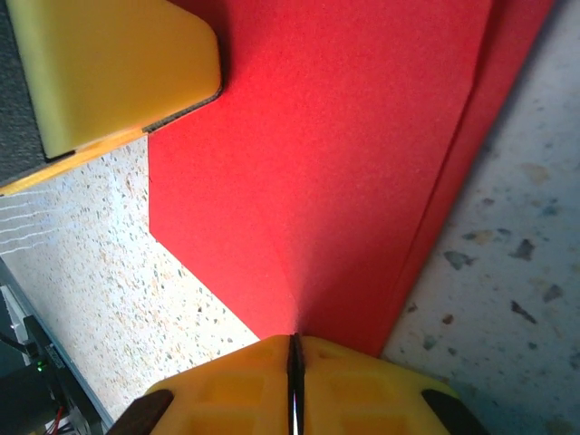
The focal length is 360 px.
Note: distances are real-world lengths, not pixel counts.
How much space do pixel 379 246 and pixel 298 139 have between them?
0.028 meters

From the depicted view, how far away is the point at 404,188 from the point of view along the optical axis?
62 millimetres

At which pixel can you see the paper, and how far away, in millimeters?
[343, 135], 67 millimeters

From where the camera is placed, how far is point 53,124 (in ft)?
0.197

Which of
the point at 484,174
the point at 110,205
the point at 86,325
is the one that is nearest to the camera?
the point at 484,174

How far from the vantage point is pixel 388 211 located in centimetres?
6.5

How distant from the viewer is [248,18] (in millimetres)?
75

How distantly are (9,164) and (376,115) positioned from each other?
0.211ft

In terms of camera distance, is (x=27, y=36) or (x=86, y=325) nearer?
(x=27, y=36)

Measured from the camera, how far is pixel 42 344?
0.385m

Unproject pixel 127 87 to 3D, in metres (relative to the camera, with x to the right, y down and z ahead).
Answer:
(-0.031, -0.025, 0.066)

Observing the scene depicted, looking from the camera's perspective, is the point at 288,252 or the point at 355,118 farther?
the point at 288,252

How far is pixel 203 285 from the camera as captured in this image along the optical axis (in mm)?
120

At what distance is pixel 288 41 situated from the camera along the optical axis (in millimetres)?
70

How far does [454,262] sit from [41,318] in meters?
0.472

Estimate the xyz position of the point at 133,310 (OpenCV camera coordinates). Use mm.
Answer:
(-78, 44, 175)

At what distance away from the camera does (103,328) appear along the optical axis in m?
0.223

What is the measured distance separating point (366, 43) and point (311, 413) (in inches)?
2.42
